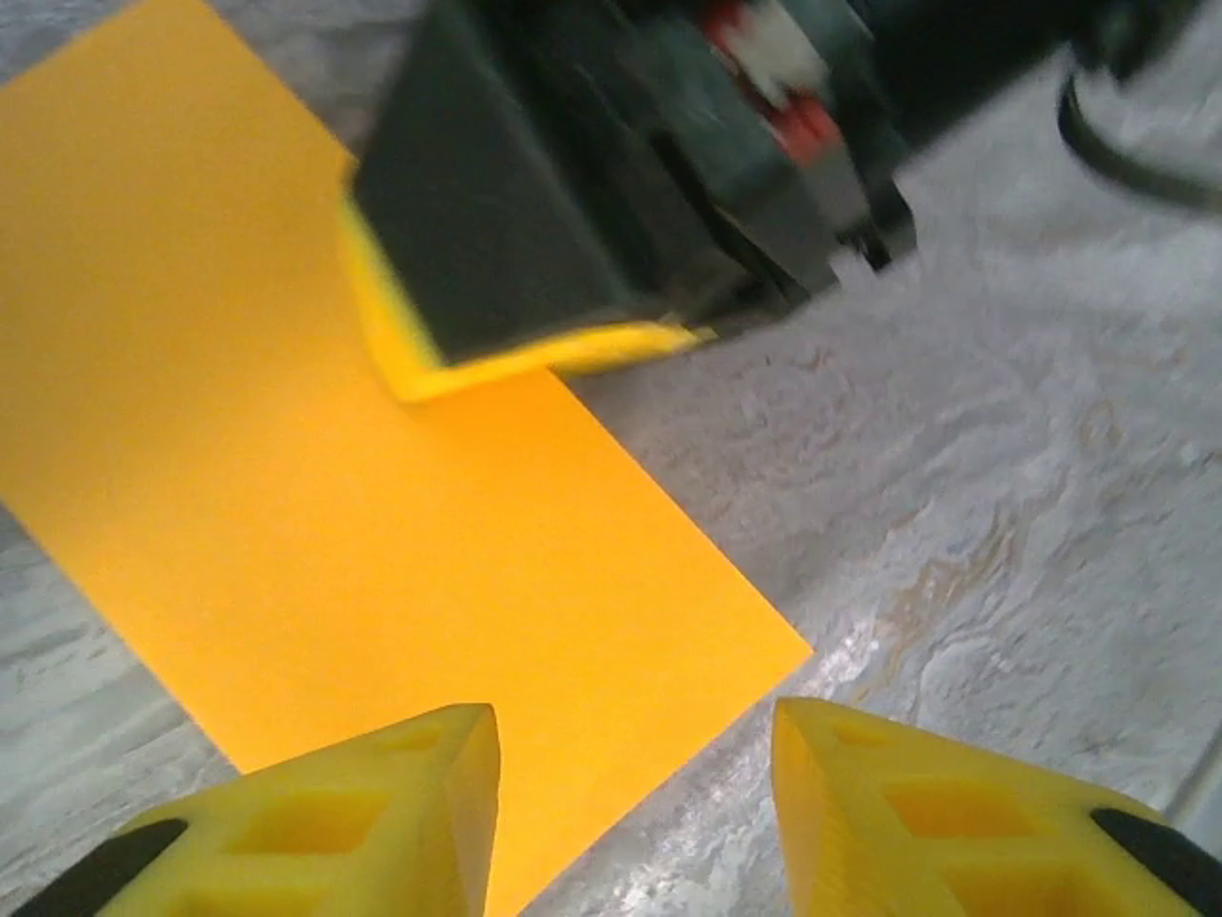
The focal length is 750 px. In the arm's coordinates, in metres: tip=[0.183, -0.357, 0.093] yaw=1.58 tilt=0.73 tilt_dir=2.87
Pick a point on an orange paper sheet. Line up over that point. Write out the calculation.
Orange paper sheet: at (329, 562)
Going straight down, the gripper lands at: (562, 709)
Error right in the image ≈ -0.046 m
Error up in the image ≈ 0.028 m
Image right, in the arm's axes = (cos(yaw), sin(yaw)) = (cos(1.58), sin(1.58)) = (-0.009, 1.000)
Image up, in the arm's axes = (-sin(yaw), cos(yaw)) = (-1.000, -0.009)
Move = error right * image right + error up * image up = -0.046 * (-0.009, 1.000) + 0.028 * (-1.000, -0.009) = (-0.028, -0.046) m
Target = tip + move = (0.183, -0.357) + (-0.028, -0.046) = (0.155, -0.403) m
Length of the move = sqrt((-0.028)^2 + (-0.046)^2) = 0.054 m
Lined up to begin with (within 0.02 m)? 0.054 >= 0.02, so no
